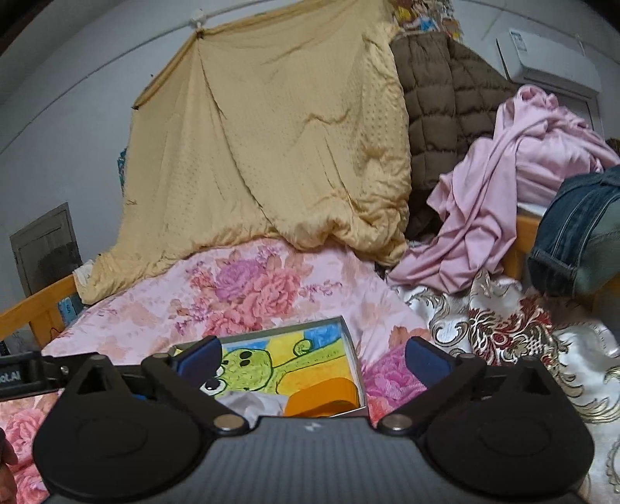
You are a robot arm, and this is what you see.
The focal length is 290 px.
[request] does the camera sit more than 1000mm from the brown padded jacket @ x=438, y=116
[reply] nope
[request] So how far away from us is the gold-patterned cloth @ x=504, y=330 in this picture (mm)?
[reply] Seen from the camera, the gold-patterned cloth @ x=504, y=330 lies at a depth of 283mm.
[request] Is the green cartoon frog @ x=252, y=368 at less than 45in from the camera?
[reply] yep
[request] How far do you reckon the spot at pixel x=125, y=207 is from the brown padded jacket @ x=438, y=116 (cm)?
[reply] As the crow flies, the spot at pixel x=125, y=207 to the brown padded jacket @ x=438, y=116 is 121.9cm.
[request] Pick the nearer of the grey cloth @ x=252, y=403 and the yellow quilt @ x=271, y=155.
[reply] Of the grey cloth @ x=252, y=403 and the yellow quilt @ x=271, y=155, the camera is closer to the grey cloth.
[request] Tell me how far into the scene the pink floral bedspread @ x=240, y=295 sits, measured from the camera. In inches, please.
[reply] The camera sees the pink floral bedspread @ x=240, y=295 at a depth of 27.2in.
